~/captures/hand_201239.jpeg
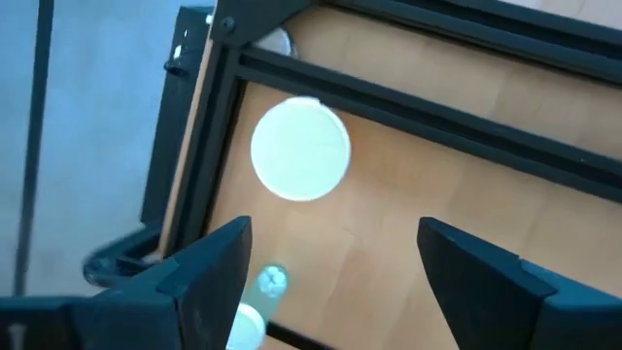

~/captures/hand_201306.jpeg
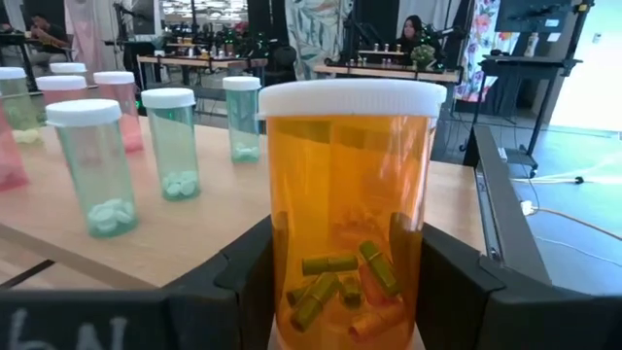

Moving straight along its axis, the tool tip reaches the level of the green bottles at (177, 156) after 8 centimetres.
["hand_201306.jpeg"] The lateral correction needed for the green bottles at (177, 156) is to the left.
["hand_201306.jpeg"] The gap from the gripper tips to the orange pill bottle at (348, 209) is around 4 centimetres.
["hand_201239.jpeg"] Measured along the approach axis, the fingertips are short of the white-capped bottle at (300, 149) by 4 centimetres.
